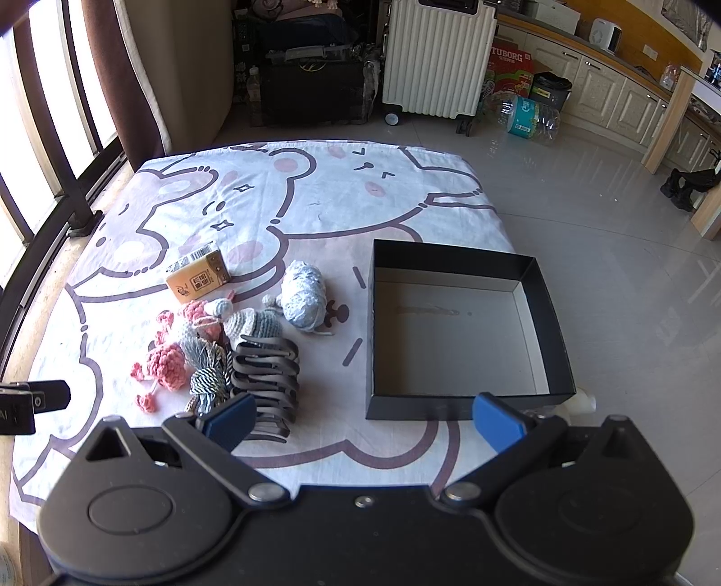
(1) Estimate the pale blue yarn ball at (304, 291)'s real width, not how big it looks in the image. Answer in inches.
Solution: roughly 2.1 inches
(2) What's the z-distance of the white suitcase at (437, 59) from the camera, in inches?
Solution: Maybe 33.5 inches.
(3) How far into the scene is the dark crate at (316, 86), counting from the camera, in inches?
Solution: About 34.9 inches from the camera.
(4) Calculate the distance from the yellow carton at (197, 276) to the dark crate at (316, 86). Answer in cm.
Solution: Best guess: 86.9 centimeters.
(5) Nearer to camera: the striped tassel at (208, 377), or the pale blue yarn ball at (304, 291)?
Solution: The striped tassel is closer to the camera.
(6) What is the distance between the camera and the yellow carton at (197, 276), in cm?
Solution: Somewhere near 35.1 centimeters.
